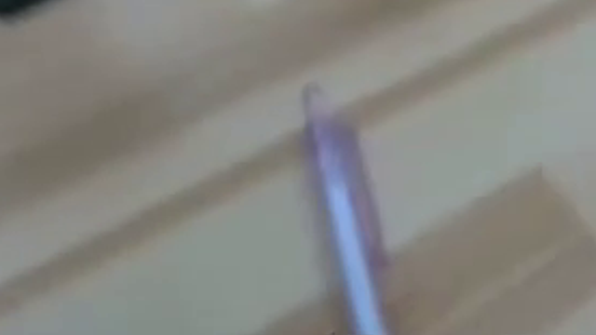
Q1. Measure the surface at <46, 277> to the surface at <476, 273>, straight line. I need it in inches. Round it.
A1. Somewhere around 4 in.

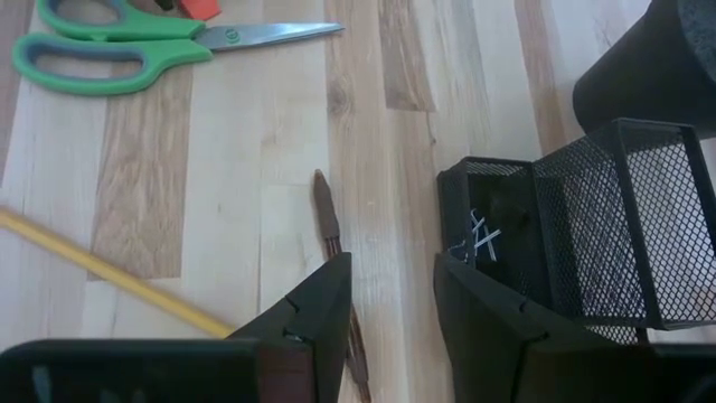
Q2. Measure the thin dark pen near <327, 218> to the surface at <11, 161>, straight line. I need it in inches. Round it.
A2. Somewhere around 7 in.

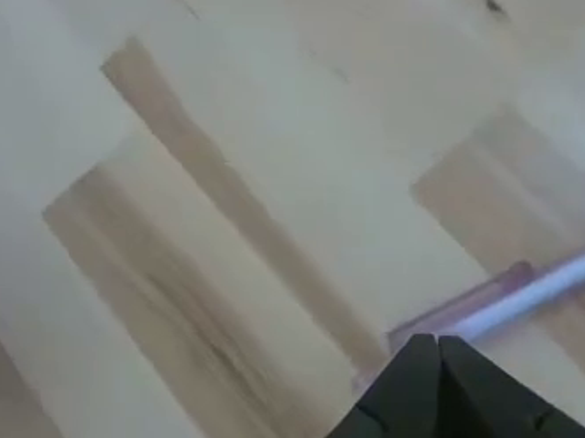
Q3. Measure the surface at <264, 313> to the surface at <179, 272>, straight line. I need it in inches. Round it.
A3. Somewhere around 1 in.

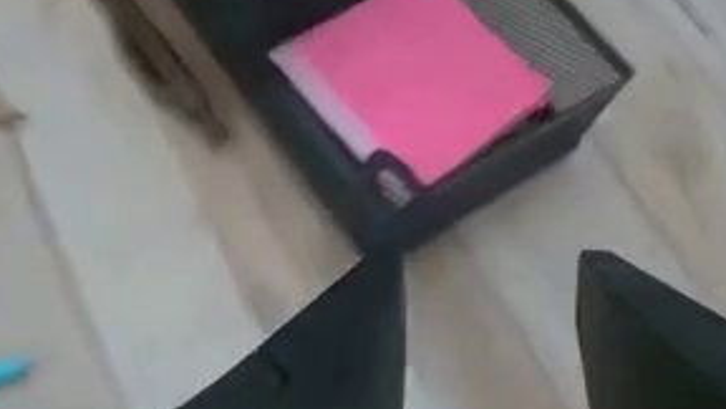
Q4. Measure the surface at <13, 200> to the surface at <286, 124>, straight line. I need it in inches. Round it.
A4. Somewhere around 4 in.

